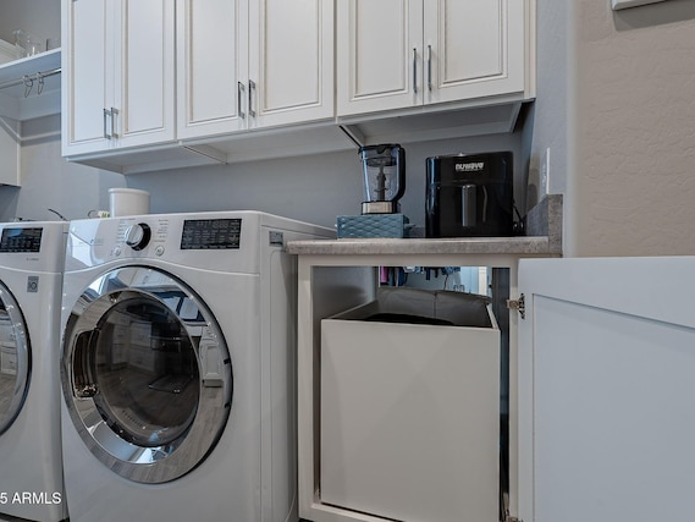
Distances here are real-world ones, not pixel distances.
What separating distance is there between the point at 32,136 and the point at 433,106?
2.75 metres

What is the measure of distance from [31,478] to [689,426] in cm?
177

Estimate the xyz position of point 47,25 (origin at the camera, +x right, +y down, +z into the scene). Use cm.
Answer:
(-194, -152, 227)

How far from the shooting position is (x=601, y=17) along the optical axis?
62 centimetres

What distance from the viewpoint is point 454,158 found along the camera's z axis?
103cm

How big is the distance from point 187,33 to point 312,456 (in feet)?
5.76

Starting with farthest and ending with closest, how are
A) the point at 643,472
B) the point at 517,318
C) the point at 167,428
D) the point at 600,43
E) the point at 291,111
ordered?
the point at 291,111, the point at 167,428, the point at 517,318, the point at 600,43, the point at 643,472

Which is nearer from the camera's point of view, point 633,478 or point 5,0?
point 633,478

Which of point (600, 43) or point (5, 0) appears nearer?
point (600, 43)

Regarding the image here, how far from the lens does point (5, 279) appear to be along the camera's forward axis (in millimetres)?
1253

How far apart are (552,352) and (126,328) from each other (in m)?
1.20

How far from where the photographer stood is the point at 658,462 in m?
0.29

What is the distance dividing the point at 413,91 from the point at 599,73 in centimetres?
66

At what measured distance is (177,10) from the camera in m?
1.51

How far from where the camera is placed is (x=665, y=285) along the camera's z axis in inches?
10.9

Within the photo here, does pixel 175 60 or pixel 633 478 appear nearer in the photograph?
pixel 633 478

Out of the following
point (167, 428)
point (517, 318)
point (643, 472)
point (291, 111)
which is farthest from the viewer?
point (291, 111)

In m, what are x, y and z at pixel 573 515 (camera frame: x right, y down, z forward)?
(0.31, 0.35, 0.44)

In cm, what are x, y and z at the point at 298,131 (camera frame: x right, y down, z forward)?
(-20, -55, 144)

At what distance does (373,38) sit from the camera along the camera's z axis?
48.7 inches

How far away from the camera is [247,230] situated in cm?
94

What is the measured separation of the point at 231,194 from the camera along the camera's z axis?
6.25ft

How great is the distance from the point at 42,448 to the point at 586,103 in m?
1.86
